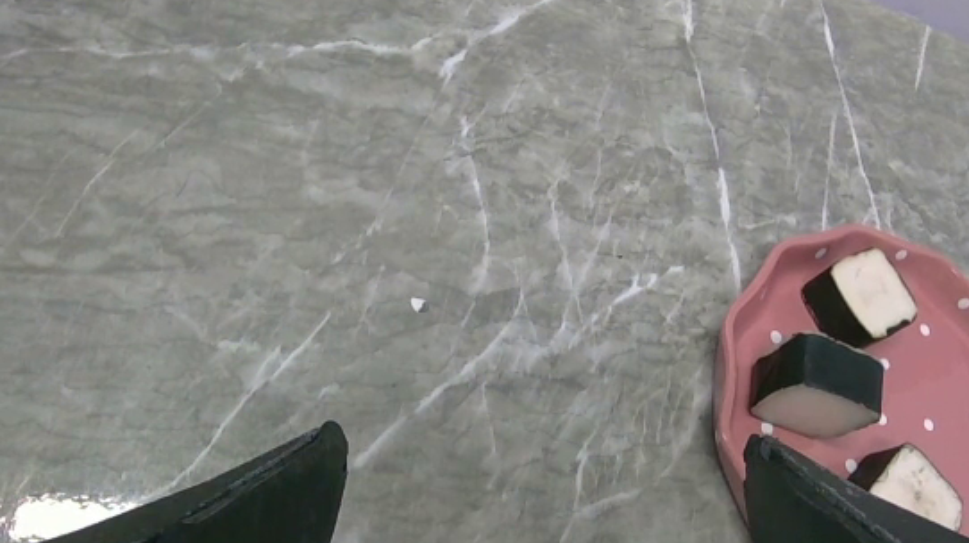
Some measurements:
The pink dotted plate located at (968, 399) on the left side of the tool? no
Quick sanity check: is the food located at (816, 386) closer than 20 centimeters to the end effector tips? yes
